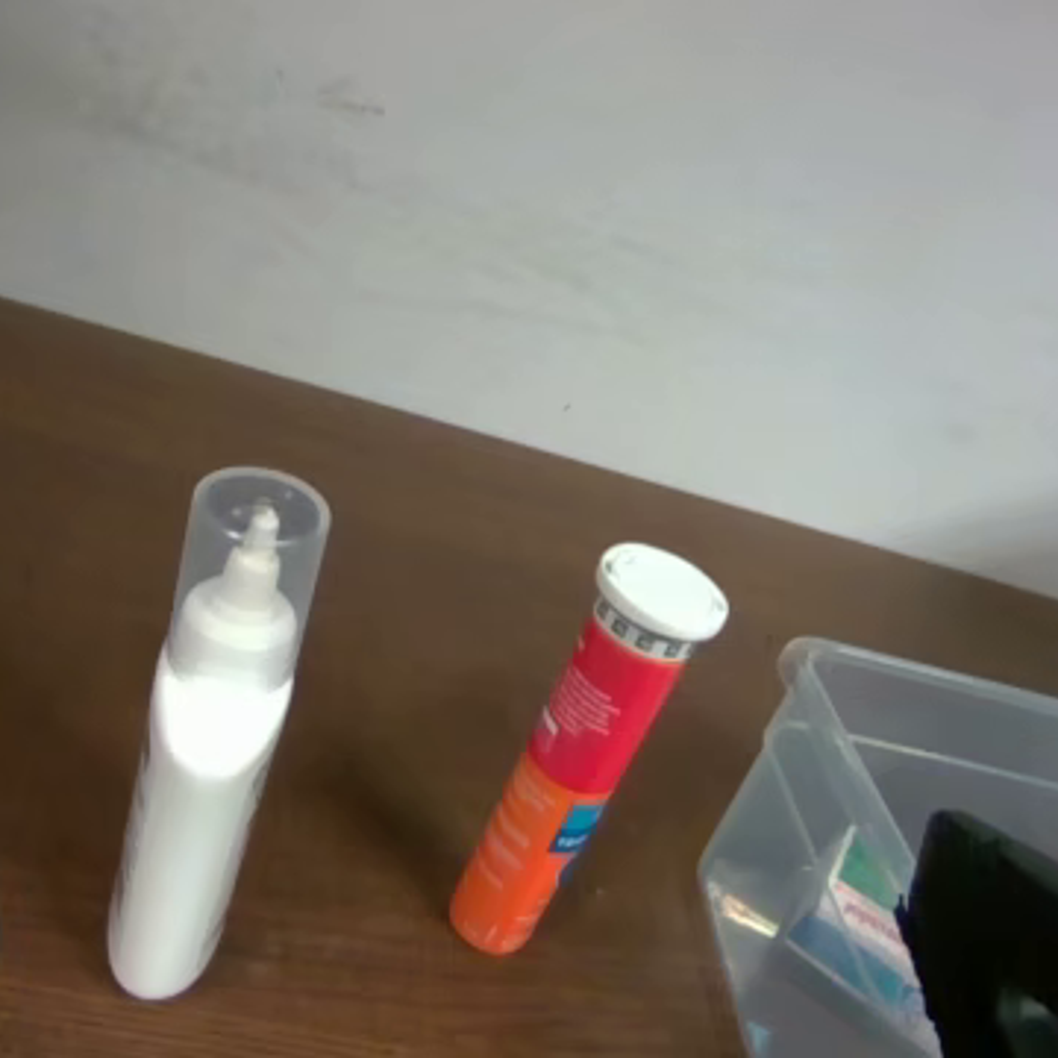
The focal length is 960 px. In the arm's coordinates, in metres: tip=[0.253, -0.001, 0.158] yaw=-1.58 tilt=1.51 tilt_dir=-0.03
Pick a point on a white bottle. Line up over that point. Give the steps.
White bottle: pixel (263, 515)
Spot straight below the gripper: below the image
Gap right in the image ≈ -0.032 m
Gap up in the image ≈ 0.111 m
Image right, in the arm's axes = (cos(yaw), sin(yaw)) = (cos(-1.58), sin(-1.58)) = (-0.009, -1.000)
Image up, in the arm's axes = (-sin(yaw), cos(yaw)) = (1.000, -0.009)
Move = gap right · image right + gap up · image up = -0.032 · (-0.009, -1.000) + 0.111 · (1.000, -0.009) = (0.111, 0.031) m
Goal = tip + move = (0.253, -0.001) + (0.111, 0.031) = (0.364, 0.030) m
Length of the move = √(0.111² + 0.031²) = 0.115 m
Already lined up (within 0.02 m)? 0.115 ≥ 0.02, so no
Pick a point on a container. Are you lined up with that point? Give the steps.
Container: pixel (903, 739)
Spot straight below the gripper: below the image
Gap right in the image ≈ 0.192 m
Gap up in the image ≈ 0.183 m
Image right, in the arm's axes = (cos(yaw), sin(yaw)) = (cos(-1.58), sin(-1.58)) = (-0.009, -1.000)
Image up, in the arm's axes = (-sin(yaw), cos(yaw)) = (1.000, -0.009)
Move = gap right · image right + gap up · image up = 0.192 · (-0.009, -1.000) + 0.183 · (1.000, -0.009) = (0.181, -0.194) m
Goal = tip + move = (0.253, -0.001) + (0.181, -0.194) = (0.434, -0.195) m
Length of the move = √(0.181² + (-0.194)²) = 0.265 m
Lined up (within 0.02 m)? 0.265 ≥ 0.02, so no
